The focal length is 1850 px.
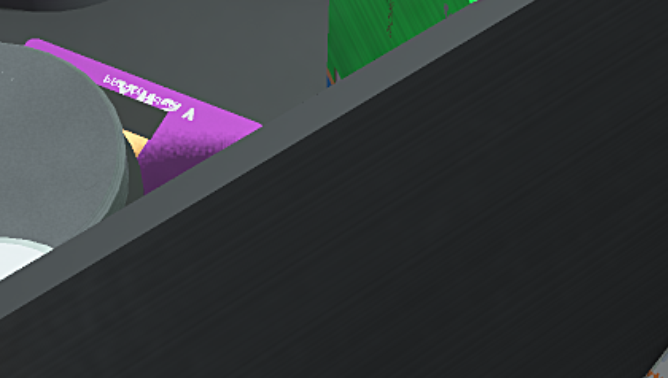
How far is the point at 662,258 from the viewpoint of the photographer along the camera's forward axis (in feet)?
1.549

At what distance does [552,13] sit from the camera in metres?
0.339

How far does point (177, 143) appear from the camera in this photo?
0.582 metres

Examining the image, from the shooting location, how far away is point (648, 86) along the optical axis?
1.279ft
